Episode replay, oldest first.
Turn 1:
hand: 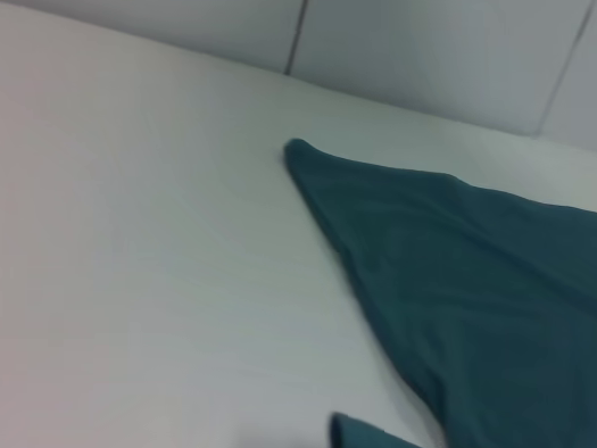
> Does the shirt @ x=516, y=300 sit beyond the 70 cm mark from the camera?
no
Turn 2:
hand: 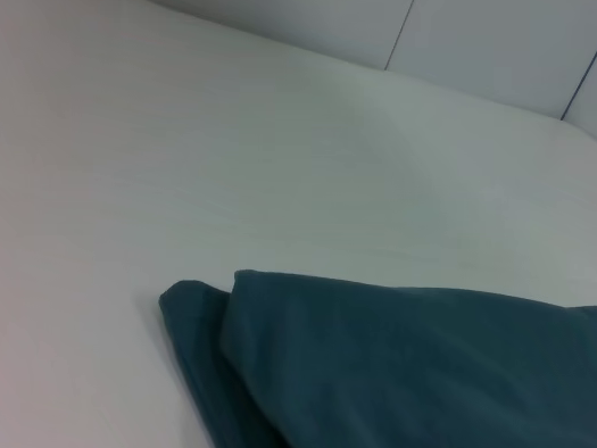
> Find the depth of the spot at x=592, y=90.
121.8 cm
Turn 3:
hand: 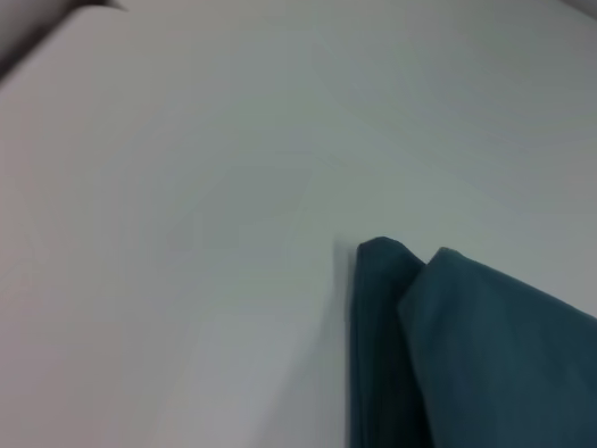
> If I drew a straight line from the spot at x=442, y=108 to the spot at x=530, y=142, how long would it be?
7.8 cm
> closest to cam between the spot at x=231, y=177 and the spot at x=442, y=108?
the spot at x=231, y=177
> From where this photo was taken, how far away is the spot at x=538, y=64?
69.1 cm
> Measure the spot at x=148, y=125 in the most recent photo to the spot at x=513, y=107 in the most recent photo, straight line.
33.2 cm
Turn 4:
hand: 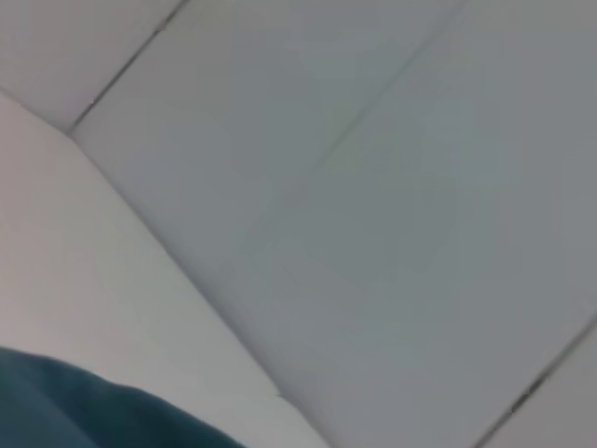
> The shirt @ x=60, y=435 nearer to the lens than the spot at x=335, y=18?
yes
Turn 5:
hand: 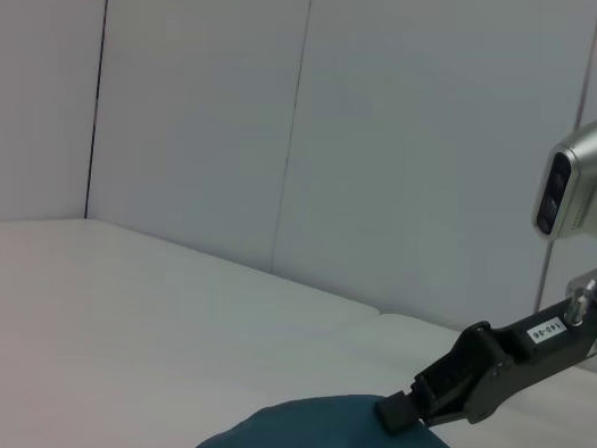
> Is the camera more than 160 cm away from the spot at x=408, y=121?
no
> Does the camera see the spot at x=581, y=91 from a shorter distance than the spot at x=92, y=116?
yes
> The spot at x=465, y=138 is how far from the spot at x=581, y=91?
14.5 cm
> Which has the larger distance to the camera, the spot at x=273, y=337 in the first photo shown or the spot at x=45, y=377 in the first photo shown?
the spot at x=273, y=337 in the first photo shown
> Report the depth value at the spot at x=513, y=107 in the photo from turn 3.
57.3 cm
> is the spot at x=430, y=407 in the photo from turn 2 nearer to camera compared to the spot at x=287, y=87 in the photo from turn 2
yes
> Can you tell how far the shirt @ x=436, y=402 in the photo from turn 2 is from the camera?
33.5 cm
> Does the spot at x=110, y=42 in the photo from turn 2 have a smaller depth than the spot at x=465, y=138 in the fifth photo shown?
yes
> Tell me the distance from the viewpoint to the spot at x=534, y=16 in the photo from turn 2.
113.3 cm
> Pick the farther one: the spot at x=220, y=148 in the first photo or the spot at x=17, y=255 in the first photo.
the spot at x=220, y=148 in the first photo
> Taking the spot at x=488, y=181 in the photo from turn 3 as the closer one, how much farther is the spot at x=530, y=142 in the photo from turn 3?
7.8 cm
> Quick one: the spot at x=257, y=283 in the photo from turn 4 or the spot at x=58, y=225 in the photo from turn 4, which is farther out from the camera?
the spot at x=257, y=283 in the photo from turn 4
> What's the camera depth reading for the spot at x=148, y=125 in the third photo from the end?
36.5 cm
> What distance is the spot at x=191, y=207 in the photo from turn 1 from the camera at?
48.1 cm
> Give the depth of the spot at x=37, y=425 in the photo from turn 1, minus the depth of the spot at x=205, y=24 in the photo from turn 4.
-81.9 cm
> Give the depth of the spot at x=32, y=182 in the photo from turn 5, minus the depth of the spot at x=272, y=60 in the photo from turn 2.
26.2 cm
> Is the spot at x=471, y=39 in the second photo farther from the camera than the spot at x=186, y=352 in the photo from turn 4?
yes
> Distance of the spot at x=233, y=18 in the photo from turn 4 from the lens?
106.0 cm
